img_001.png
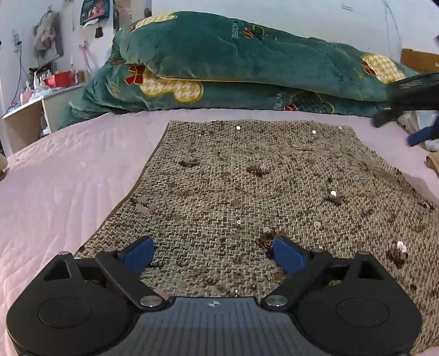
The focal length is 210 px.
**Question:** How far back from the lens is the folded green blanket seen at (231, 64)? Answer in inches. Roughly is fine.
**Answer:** 21 inches

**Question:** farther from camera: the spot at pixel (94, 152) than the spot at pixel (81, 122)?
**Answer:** Nope

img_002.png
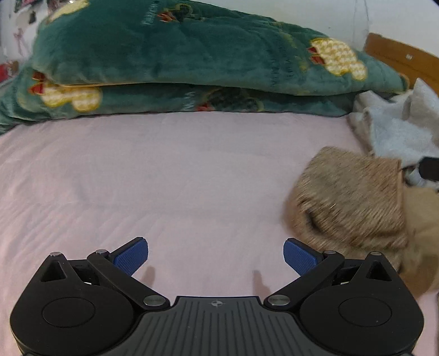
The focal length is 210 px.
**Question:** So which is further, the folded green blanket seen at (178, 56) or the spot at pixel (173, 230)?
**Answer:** The folded green blanket seen at (178, 56)

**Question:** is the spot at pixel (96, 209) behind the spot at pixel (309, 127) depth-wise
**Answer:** Nope

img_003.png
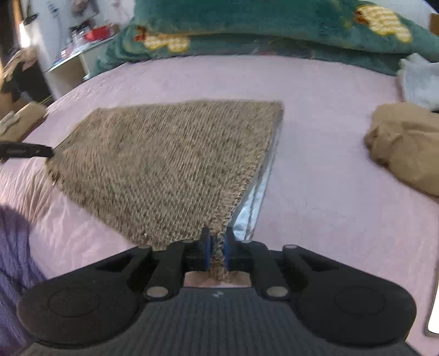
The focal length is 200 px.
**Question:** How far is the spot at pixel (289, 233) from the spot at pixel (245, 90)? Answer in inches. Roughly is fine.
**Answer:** 12 inches

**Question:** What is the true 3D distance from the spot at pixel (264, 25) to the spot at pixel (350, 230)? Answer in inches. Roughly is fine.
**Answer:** 25 inches

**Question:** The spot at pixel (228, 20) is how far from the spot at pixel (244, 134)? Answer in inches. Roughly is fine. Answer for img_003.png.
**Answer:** 21 inches

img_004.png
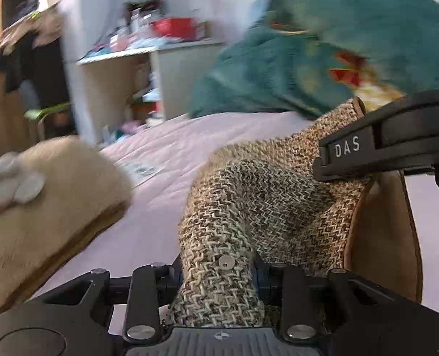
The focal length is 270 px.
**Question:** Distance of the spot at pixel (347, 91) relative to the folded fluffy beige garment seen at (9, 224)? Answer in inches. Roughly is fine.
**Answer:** 24 inches

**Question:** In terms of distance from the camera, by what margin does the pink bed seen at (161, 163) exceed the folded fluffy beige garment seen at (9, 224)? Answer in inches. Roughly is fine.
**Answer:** 9 inches

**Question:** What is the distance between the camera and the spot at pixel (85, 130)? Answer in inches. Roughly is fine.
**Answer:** 64 inches

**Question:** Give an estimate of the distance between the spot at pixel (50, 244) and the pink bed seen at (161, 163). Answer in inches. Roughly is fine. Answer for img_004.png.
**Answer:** 9 inches

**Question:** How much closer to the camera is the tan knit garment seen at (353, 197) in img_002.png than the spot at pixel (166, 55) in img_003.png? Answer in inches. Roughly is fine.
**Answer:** 17 inches

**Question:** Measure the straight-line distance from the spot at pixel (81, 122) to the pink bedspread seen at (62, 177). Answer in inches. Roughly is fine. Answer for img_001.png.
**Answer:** 20 inches

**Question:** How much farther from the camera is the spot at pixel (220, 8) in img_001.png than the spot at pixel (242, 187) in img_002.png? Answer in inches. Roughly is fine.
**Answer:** 27 inches

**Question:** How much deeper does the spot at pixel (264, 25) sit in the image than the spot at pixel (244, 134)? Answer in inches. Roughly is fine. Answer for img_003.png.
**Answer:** 11 inches

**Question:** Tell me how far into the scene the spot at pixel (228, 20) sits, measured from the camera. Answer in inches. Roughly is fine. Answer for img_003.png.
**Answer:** 19 inches

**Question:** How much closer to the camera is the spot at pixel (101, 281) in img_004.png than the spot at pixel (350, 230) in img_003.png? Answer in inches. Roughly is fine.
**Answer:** 3 inches

